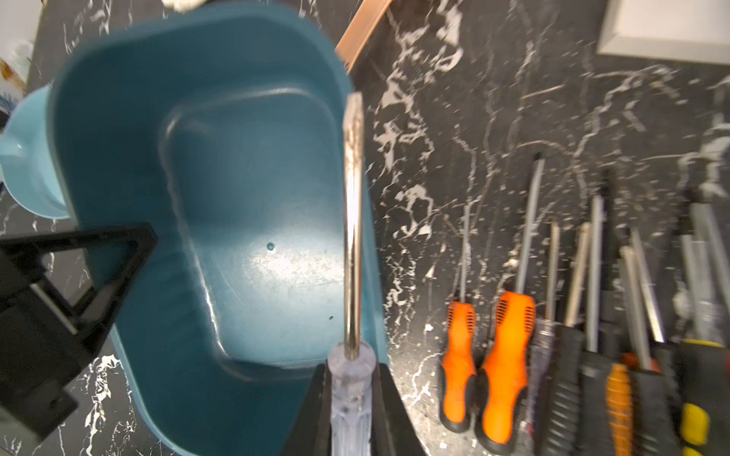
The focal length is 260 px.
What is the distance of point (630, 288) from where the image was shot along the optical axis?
17.4cm

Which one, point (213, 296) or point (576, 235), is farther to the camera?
point (213, 296)

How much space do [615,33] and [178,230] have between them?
348 mm

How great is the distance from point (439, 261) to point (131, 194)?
0.228m

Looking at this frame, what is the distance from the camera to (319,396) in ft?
0.226

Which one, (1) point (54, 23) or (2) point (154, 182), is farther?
(1) point (54, 23)

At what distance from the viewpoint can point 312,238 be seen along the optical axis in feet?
0.674

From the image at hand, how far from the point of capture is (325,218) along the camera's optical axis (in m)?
0.202

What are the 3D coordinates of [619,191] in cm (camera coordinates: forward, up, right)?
(18.3, 2.7, 19.0)

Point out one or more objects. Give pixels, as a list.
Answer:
- screwdriver (353,220)

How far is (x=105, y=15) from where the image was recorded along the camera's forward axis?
1.016ft

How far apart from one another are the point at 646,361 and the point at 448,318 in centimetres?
11.6

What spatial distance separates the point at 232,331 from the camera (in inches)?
8.83

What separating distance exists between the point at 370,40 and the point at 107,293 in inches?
10.29

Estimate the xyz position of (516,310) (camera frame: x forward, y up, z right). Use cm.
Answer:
(17.7, -5.1, 11.2)

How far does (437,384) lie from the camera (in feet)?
0.672

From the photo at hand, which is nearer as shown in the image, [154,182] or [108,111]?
[108,111]

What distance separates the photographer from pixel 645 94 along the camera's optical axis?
0.182m
